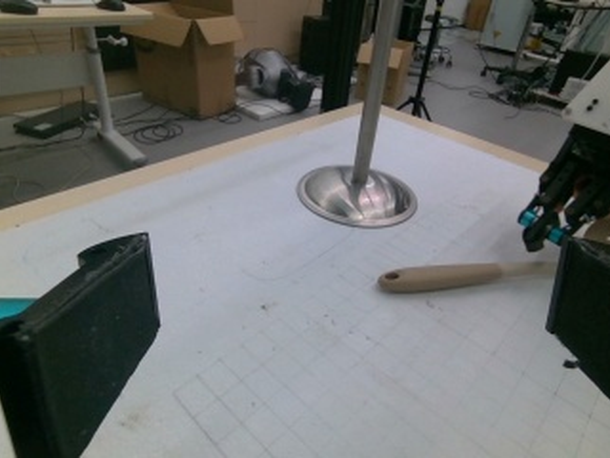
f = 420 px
- How distant is pixel (515, 86) from the spoon at (450, 277)?
- 3.599 m.
- Along the viewing direction, how far away is pixel (2, 113)?
- 2.137 m.
